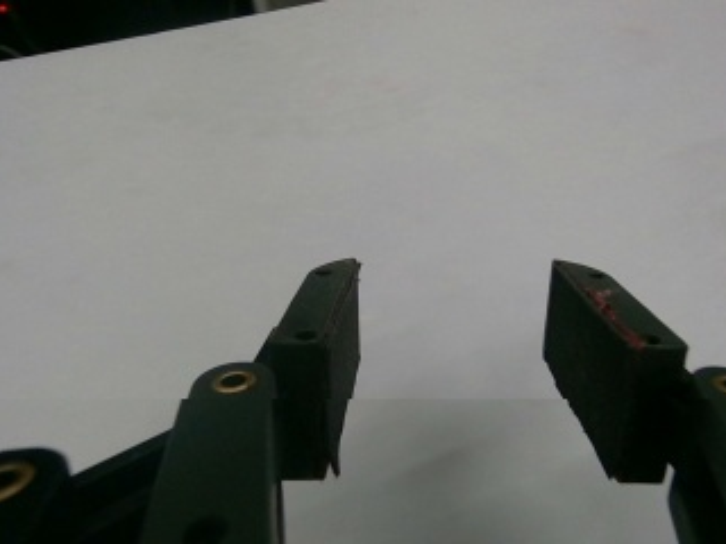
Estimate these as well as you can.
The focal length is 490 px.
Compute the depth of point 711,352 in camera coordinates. 6.1 inches
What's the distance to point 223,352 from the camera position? 7.0 inches
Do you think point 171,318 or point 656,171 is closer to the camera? Point 171,318
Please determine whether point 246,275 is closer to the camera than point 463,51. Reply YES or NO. YES
